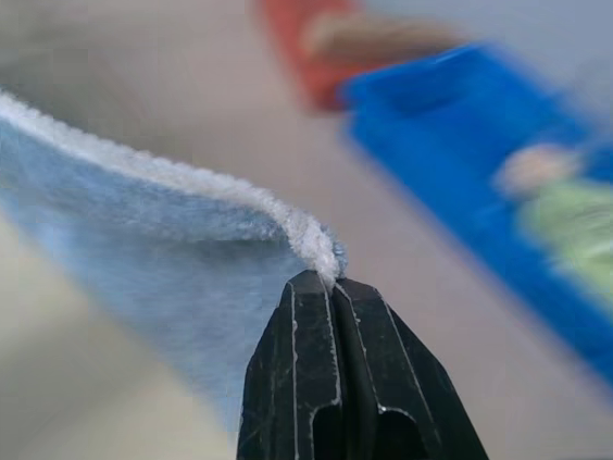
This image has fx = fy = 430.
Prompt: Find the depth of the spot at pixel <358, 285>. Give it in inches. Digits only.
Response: 3.3

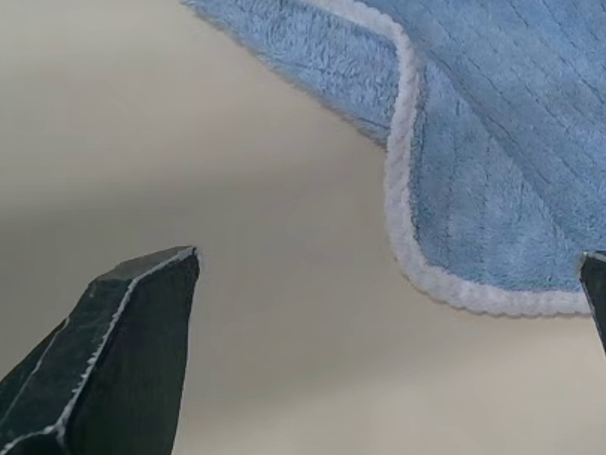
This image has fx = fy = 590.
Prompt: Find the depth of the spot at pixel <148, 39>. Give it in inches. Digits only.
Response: 8.2

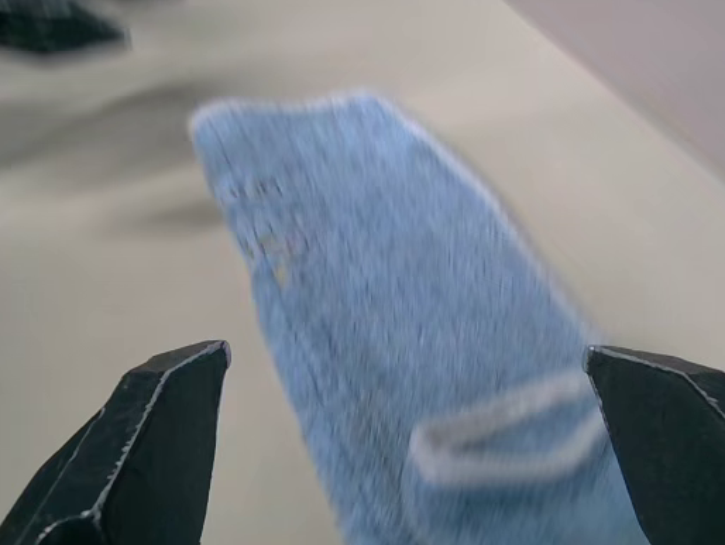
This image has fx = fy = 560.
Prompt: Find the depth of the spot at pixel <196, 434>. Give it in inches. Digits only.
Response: 3.3

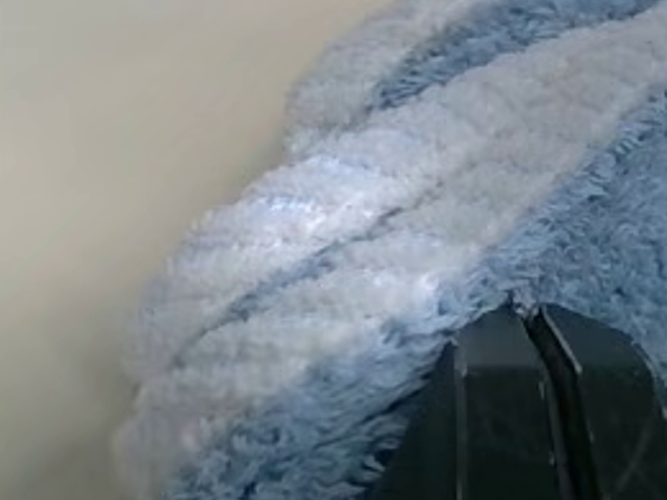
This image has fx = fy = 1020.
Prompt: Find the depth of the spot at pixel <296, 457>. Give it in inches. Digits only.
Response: 3.4

